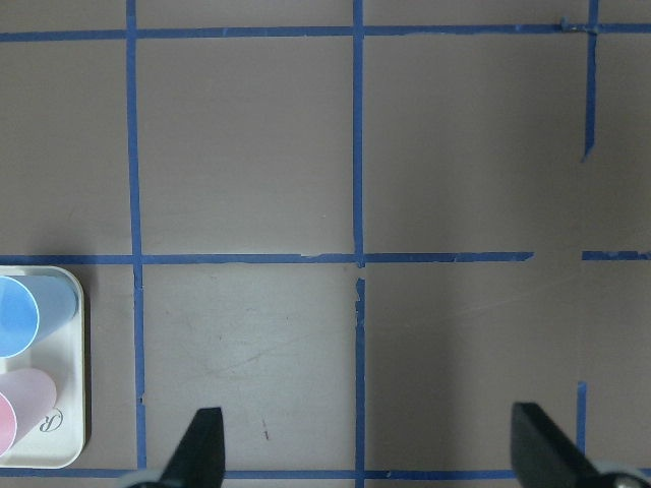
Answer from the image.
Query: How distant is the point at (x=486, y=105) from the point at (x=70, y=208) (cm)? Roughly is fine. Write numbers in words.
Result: forty-six centimetres
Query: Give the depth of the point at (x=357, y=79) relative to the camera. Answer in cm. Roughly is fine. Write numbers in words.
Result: fifty centimetres
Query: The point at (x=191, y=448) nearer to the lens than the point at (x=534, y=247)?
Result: yep
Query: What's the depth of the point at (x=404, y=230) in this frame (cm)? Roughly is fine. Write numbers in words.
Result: fifty-one centimetres
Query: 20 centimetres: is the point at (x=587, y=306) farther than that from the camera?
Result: yep
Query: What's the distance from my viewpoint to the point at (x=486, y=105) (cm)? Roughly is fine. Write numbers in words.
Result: fifty centimetres
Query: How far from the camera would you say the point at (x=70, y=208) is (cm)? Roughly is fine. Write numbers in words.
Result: fifty-one centimetres
